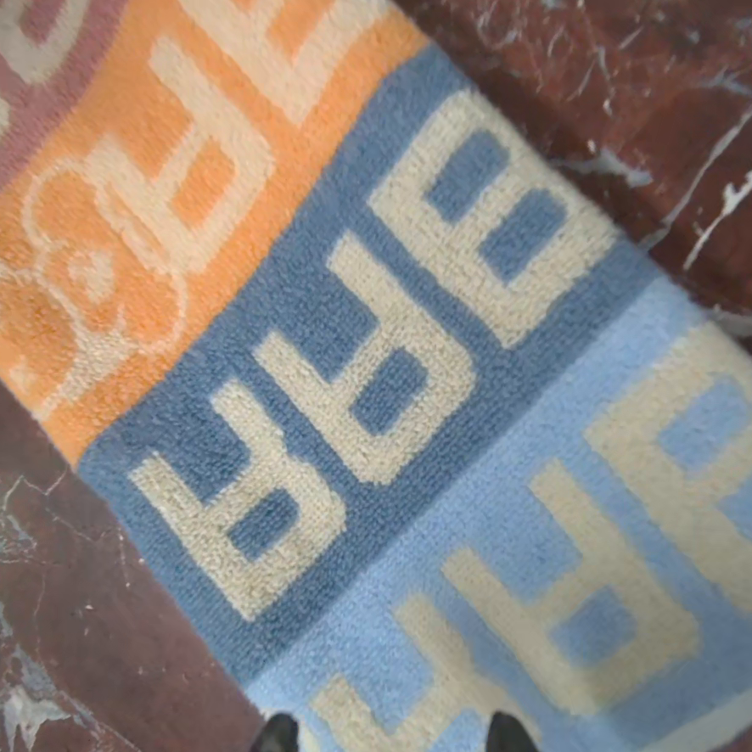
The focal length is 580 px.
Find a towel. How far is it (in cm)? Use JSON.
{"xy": [460, 481], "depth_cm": 12.2}
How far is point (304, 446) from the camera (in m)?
0.131
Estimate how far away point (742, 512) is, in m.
0.101
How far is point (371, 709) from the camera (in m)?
0.125
